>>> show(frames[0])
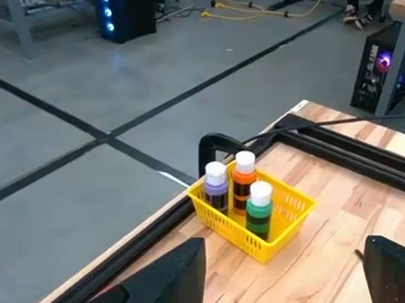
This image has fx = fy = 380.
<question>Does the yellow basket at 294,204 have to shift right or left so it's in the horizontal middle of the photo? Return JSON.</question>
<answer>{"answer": "left"}</answer>
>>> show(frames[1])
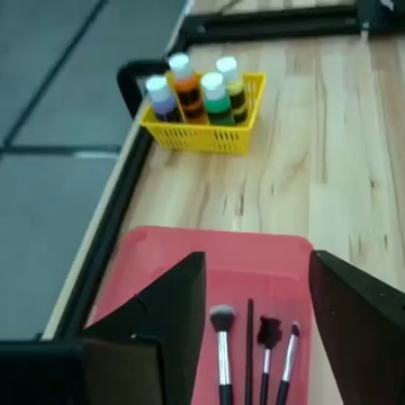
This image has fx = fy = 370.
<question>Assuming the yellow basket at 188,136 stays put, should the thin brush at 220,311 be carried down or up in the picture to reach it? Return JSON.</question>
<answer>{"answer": "up"}</answer>
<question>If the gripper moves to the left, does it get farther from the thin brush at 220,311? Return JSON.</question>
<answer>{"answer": false}</answer>
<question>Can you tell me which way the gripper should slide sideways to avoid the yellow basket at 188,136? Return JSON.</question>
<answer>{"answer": "right"}</answer>
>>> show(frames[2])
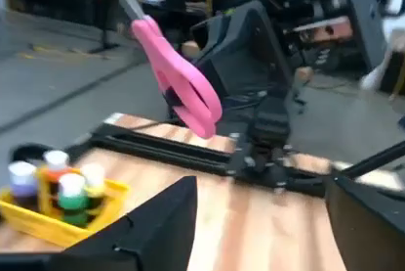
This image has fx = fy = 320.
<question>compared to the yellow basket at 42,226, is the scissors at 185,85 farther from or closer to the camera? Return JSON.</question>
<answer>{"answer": "closer"}</answer>
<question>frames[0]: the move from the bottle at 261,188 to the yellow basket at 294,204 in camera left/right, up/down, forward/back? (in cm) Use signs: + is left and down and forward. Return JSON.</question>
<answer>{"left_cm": -5.0, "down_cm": 2.3, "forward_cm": 7.3}</answer>
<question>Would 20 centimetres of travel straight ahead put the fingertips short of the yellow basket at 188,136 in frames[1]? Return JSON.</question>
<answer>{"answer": true}</answer>
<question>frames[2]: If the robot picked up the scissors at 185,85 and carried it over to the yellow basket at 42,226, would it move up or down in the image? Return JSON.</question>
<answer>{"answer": "down"}</answer>
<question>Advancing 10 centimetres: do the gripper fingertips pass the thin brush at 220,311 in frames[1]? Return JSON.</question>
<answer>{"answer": false}</answer>
